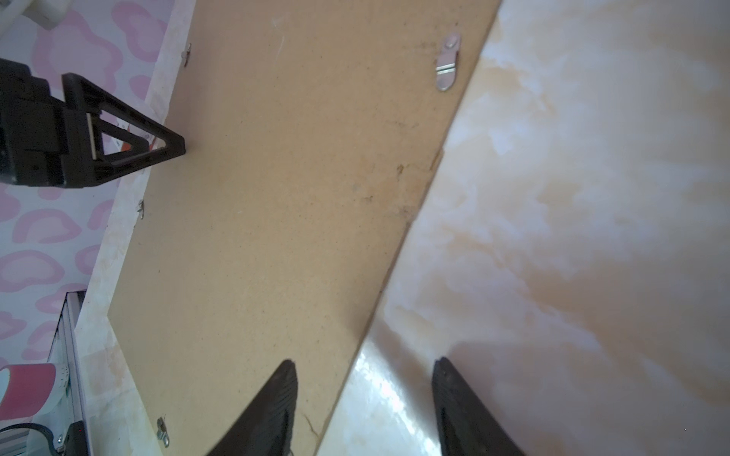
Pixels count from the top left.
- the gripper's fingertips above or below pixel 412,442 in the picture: above
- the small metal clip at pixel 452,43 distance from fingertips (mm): 129
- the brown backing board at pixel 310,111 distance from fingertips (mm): 132
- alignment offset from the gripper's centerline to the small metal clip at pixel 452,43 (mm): 39 to the right and 104 up
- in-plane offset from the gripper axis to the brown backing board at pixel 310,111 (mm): 29 to the left and 78 up
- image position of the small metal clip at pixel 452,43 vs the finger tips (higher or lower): higher
